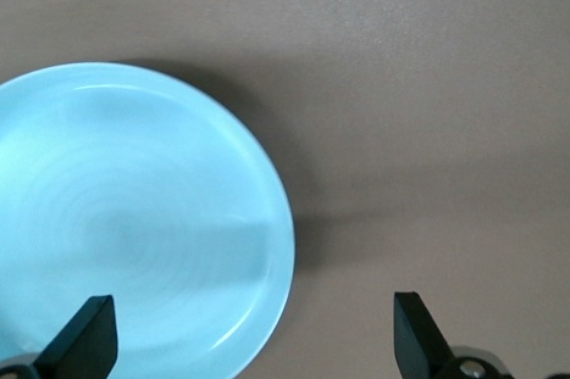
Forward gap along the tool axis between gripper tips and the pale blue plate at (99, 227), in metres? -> The pale blue plate at (99, 227) is 0.090m ahead.
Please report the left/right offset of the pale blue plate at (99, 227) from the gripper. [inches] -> Something like 3.5in to the left.
